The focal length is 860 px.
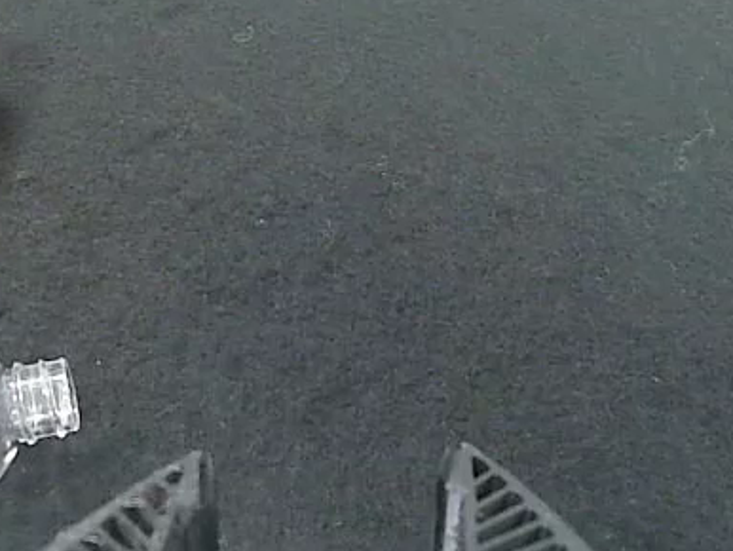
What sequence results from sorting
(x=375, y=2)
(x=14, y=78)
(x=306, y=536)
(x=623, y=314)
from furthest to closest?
(x=375, y=2), (x=14, y=78), (x=623, y=314), (x=306, y=536)

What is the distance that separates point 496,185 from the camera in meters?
0.283

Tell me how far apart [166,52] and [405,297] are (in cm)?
13.8

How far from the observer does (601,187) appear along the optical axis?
0.937 feet

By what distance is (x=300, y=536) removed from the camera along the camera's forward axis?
0.665 feet

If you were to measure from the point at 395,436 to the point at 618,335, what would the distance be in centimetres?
7.2

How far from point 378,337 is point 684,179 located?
11.9cm

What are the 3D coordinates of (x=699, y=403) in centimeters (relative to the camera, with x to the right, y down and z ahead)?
(8.7, 3.4, 23.7)

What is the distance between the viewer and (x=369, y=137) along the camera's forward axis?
0.293 meters

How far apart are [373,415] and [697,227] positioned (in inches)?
4.82

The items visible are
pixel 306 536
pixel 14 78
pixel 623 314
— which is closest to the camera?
pixel 306 536

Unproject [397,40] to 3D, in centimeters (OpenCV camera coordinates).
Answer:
(1.1, -8.7, 32.9)

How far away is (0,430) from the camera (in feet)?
0.621

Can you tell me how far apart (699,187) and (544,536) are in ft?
0.685

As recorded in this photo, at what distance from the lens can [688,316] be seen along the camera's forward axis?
255 millimetres

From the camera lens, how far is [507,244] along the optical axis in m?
0.267

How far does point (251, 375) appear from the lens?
23.0 centimetres

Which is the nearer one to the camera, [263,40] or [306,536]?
[306,536]

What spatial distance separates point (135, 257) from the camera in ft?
0.828

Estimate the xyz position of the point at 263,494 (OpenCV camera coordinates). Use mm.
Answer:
(-25, 54, 209)

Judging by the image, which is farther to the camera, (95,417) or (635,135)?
(635,135)

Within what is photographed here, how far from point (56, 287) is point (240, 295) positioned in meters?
0.054

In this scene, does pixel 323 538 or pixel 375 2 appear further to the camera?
pixel 375 2
